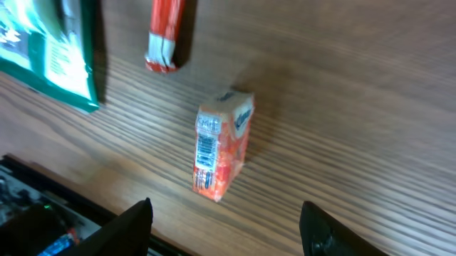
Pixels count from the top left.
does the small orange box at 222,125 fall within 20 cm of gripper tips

Yes.

